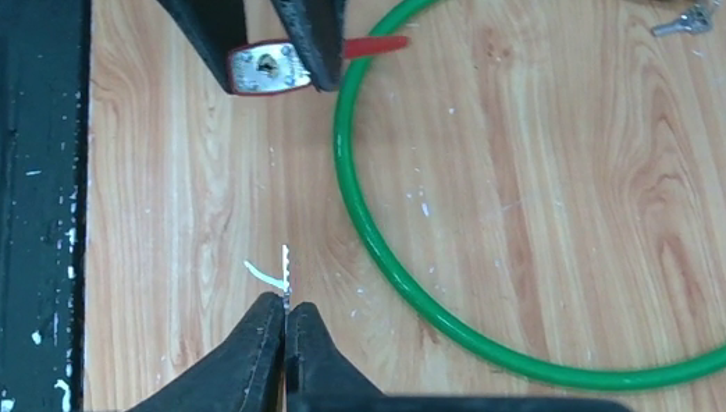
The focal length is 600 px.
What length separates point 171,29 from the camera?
1.324ft

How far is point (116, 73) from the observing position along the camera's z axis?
0.39 meters

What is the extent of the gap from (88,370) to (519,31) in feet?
1.16

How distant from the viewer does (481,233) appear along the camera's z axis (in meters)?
0.38

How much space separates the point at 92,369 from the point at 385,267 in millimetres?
183

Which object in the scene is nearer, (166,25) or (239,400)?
(239,400)

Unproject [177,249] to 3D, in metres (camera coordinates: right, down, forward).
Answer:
(-0.114, 0.027, 0.357)

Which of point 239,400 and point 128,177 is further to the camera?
point 128,177

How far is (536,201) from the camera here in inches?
15.18

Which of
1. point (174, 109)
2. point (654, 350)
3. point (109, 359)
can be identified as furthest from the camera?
point (174, 109)

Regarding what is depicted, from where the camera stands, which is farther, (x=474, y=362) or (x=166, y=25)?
(x=166, y=25)

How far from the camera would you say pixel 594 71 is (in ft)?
1.37

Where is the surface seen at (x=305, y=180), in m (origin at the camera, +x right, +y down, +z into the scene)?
(-0.037, -0.016, 0.378)

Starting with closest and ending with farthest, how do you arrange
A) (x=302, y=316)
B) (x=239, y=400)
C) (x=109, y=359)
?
(x=239, y=400) → (x=302, y=316) → (x=109, y=359)

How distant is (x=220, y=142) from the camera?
381 millimetres

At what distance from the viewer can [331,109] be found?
394 mm

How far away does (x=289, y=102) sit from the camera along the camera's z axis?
0.39 m

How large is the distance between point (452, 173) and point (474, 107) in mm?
49

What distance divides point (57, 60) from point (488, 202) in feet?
0.98

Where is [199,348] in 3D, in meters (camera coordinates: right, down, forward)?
(-0.096, 0.084, 0.340)

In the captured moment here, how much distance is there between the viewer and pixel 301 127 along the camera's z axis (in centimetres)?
38.9

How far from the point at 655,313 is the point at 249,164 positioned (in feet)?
0.86

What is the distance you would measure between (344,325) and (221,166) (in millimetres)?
126
